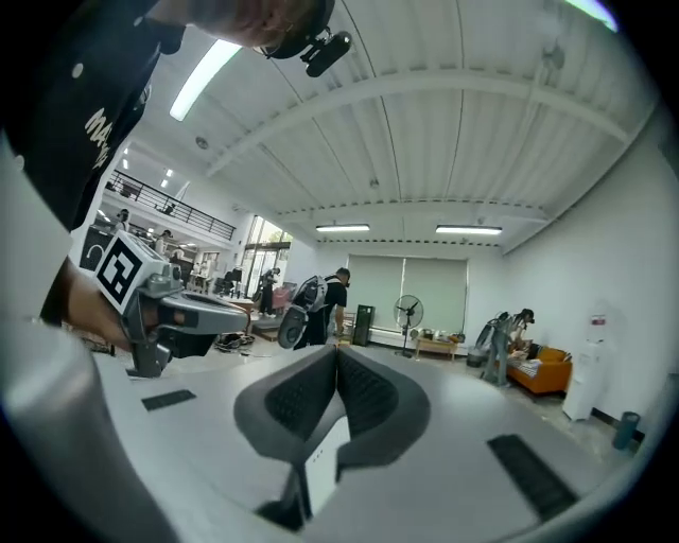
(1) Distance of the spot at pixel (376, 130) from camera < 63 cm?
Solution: no
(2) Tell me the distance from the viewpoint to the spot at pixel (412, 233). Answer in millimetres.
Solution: 3680 mm
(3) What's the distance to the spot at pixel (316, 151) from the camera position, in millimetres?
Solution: 1764 mm
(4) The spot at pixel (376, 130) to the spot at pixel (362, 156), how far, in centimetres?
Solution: 41.1 cm
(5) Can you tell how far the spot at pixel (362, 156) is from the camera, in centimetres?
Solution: 175.9 cm
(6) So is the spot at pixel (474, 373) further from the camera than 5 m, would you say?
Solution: no
